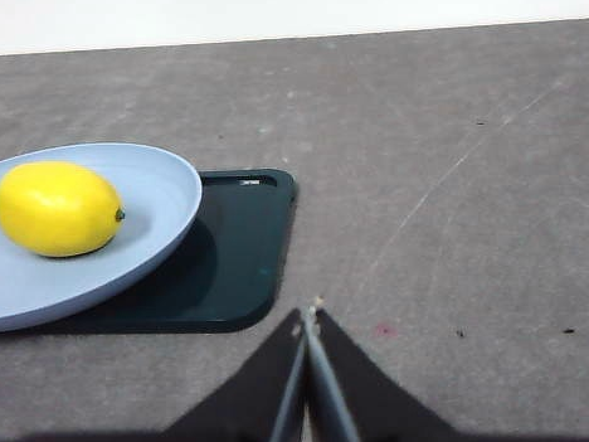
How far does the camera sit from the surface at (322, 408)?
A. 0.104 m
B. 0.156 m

A

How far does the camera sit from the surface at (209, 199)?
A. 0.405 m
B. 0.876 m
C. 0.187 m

A

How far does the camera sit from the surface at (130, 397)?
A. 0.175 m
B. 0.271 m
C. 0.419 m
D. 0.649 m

B

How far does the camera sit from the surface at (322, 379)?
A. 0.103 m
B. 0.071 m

A

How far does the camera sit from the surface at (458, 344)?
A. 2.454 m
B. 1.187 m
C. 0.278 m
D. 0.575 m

C

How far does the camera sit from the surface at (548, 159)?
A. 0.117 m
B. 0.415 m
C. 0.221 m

B

